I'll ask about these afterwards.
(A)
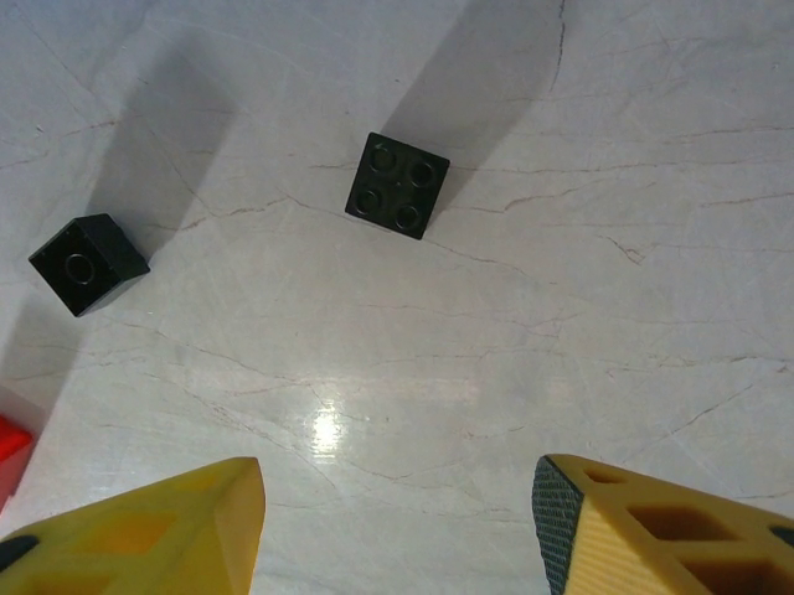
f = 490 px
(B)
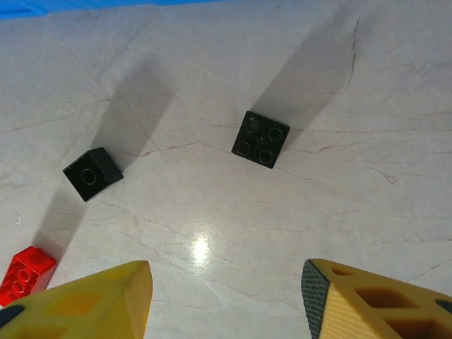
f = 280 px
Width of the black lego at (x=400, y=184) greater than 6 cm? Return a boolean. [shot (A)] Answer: false
